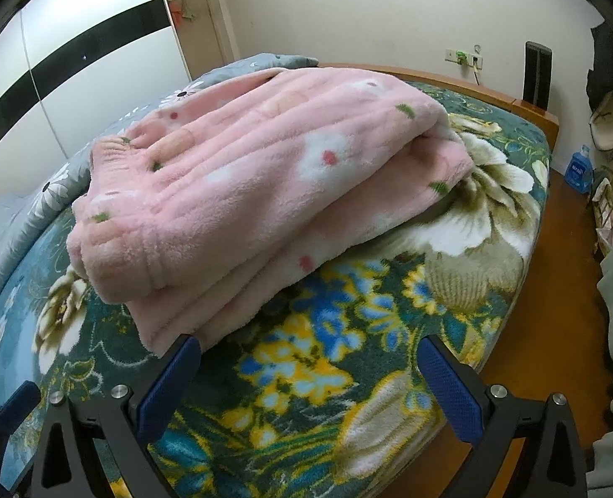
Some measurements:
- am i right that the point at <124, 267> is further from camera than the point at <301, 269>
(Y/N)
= N
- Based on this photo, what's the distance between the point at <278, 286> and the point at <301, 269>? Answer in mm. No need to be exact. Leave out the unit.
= 16
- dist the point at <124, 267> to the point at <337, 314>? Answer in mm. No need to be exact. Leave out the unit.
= 111
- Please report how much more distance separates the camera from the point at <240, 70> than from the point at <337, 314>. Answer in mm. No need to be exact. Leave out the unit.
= 418
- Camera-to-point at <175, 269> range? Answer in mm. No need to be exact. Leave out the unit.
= 96
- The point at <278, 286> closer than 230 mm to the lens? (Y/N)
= Y
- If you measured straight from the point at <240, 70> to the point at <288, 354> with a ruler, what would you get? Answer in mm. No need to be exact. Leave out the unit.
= 714
